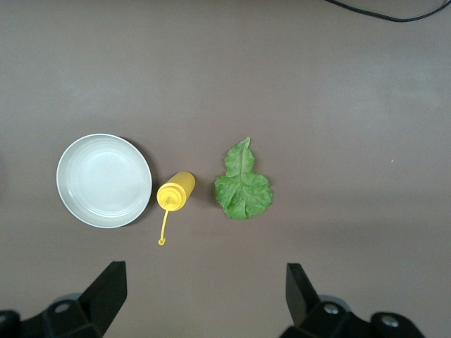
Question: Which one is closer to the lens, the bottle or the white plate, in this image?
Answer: The bottle

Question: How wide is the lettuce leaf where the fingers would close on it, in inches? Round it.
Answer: 4 inches

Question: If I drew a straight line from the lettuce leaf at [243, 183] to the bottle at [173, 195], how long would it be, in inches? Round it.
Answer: 7 inches

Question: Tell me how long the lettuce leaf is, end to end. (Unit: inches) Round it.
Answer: 6 inches

